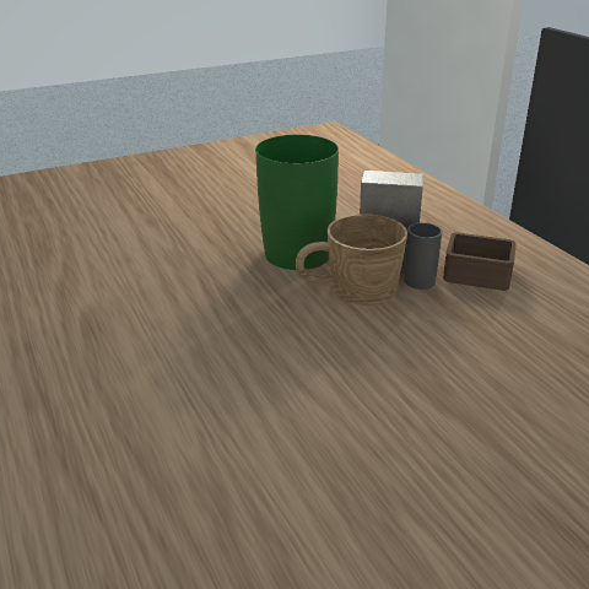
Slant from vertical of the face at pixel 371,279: 6 degrees
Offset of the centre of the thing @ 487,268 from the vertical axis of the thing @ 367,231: 151 mm
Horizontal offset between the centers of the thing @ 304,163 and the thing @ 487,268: 237 mm
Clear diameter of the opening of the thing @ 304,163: 100 mm
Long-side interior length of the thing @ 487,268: 71 mm
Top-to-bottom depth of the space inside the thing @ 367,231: 75 mm
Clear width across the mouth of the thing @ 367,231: 88 mm
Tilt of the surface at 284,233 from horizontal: 87 degrees
